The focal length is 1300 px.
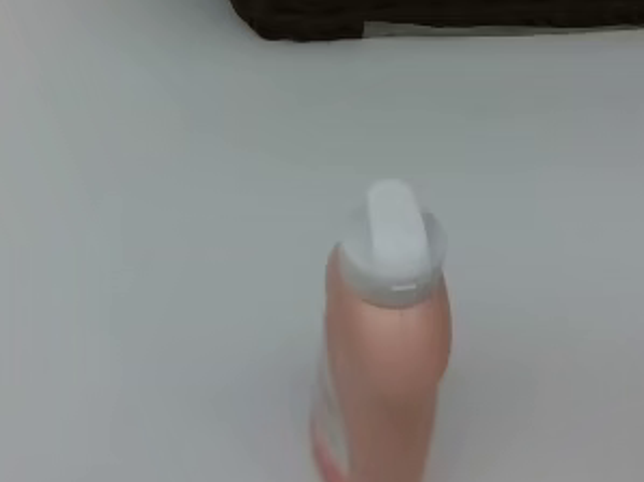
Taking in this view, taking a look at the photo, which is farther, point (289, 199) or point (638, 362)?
point (289, 199)

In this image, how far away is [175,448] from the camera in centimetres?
41.7

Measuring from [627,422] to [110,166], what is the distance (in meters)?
0.207

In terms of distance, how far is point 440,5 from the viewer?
52.3 centimetres

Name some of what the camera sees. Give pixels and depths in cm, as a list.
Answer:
- upright pink bottle (388, 375): 34.4 cm

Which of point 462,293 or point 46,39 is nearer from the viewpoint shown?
point 462,293

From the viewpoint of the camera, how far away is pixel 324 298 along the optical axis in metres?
0.458

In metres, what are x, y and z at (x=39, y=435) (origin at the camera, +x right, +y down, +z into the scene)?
(-0.090, 0.062, 0.417)

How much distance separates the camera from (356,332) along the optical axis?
1.124 feet

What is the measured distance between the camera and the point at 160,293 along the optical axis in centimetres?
45.5

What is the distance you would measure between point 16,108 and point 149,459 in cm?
16.5

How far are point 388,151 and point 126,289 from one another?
11.8cm

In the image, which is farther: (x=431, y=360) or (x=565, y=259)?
(x=565, y=259)

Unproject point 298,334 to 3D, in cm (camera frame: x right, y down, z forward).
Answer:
(-0.8, 3.2, 44.8)

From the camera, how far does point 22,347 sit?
0.438 metres

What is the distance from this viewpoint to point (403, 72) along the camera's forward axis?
53.0 centimetres

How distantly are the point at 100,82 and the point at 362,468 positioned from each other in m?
0.213

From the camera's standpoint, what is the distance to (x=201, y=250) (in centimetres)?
46.8
